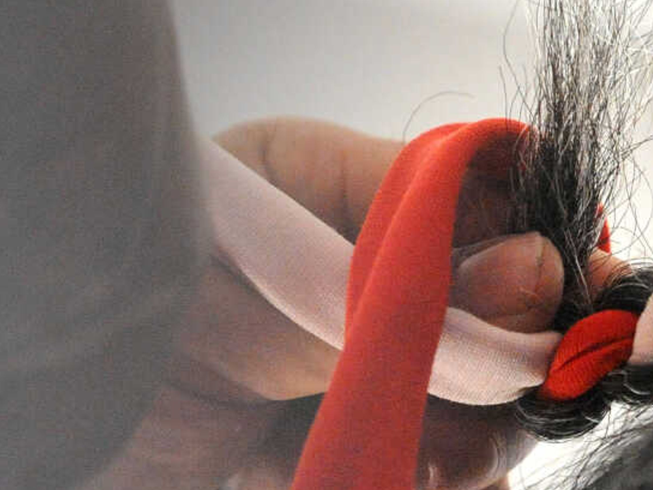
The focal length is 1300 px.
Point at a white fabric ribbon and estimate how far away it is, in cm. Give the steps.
Pixel: (323, 277)
Edges: (208, 193), (527, 389)
Size in pixels = sqrt((527 - 208)^2 + (389 - 193)^2) = 374 px
Physical size: about 6.5 cm
Depth = focal length * physical size / size in pixels = 1300 * 6.5 / 374 = 22.6 cm
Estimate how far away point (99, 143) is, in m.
0.245
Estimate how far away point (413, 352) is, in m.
0.196
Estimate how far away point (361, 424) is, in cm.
19.1
